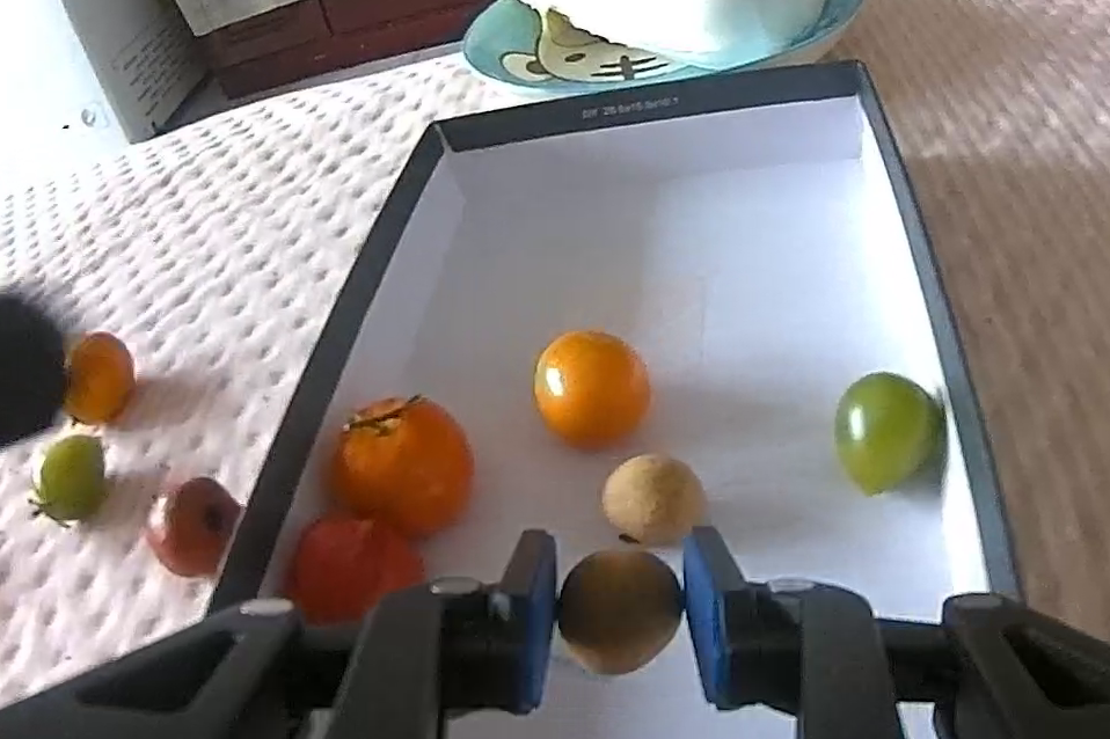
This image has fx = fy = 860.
<question>Could you tell me the width of the orange fruit near (590, 377) in centimeters? No need to be exact.</question>
<answer>Roughly 3 cm</answer>
<question>Let me know the depth of the blue plate. In centimeters, please. No need to be exact.</question>
<answer>Roughly 44 cm</answer>
<question>What depth does the camera see the orange fruit near (590, 377) at in centimeters? No need to be exact.</question>
<answer>Roughly 23 cm</answer>
<question>What is the distance between the orange fruit near (590, 377) and the blue plate near (506, 42), measured point to point in centimeters? No need to be exact.</question>
<answer>Roughly 28 cm</answer>
